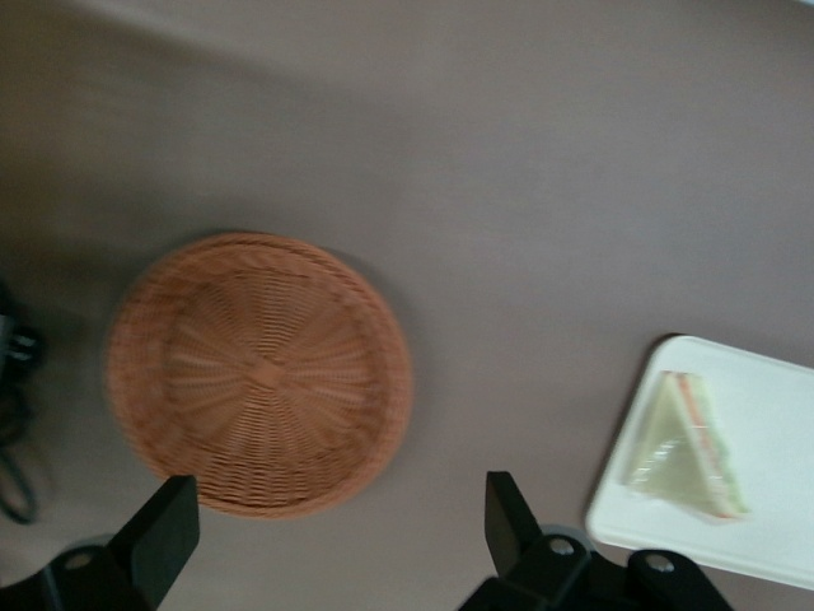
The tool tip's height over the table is 36.4 centimeters.
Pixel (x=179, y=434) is 1.8 centimeters above the table.
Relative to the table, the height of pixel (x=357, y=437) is 2.4 centimeters.
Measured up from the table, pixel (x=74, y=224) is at 0.0 centimeters.
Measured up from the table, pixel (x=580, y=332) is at 0.0 centimeters.
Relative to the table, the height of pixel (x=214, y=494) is 4.0 centimeters.
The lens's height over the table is 51.2 centimeters.
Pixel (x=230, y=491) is 3.4 centimeters above the table.
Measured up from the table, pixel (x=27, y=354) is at 2.9 centimeters.
